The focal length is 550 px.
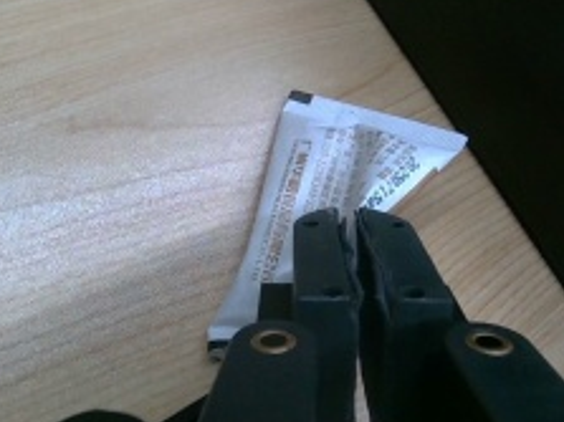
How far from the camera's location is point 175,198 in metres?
0.121

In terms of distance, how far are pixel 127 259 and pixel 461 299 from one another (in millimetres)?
79

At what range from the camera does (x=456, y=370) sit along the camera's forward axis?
0.066 meters

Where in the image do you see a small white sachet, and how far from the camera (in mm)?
[332,180], 117 mm

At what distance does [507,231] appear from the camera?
14.4 centimetres

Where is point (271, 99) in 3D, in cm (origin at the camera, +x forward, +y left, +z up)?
(13.8, 0.2, 2.8)

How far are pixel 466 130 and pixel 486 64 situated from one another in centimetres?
2.0

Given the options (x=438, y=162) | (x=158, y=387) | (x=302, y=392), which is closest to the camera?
(x=302, y=392)

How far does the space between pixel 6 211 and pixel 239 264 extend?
0.048 meters

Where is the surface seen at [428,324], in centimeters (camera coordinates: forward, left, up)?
(7.5, -2.0, -1.6)

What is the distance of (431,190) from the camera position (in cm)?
14.2

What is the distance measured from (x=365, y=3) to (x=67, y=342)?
12.0cm

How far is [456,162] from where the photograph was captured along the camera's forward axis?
5.80 inches

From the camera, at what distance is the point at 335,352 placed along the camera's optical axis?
0.077m

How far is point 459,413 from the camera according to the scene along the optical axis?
0.214ft

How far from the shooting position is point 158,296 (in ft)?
0.370

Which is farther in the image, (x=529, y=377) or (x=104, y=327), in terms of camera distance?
(x=104, y=327)

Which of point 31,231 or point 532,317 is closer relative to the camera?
point 31,231
